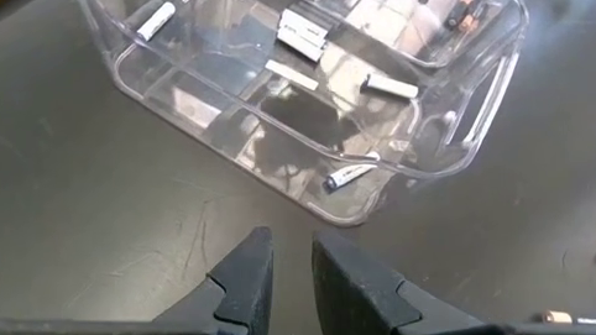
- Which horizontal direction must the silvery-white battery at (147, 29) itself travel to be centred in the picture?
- Right.
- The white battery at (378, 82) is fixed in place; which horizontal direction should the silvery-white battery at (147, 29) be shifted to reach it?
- Right.
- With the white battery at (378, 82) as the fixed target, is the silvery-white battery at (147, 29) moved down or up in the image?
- Down.
